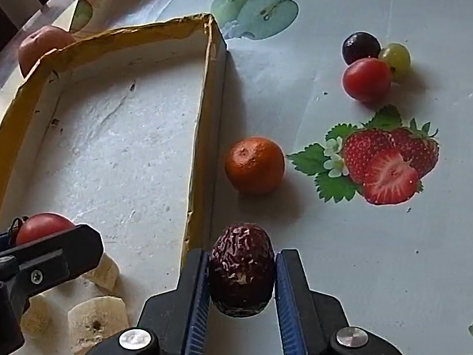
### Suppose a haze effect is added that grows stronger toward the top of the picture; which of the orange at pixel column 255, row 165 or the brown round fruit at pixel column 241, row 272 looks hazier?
The orange

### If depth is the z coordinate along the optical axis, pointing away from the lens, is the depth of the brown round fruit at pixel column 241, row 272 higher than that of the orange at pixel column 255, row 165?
No

